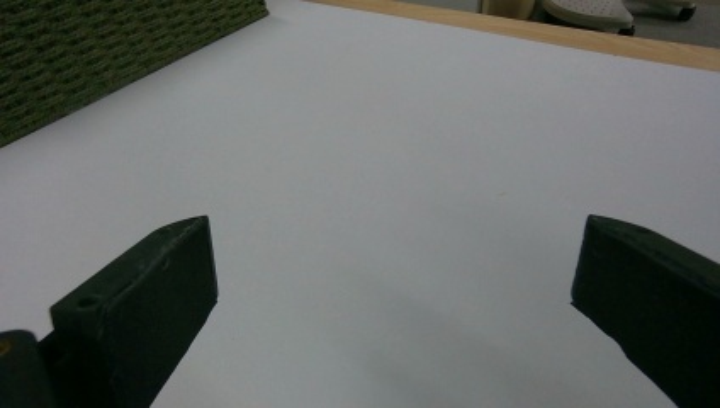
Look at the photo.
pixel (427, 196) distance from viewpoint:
245 millimeters
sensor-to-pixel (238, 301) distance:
205 millimeters
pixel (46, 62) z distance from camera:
348 millimeters
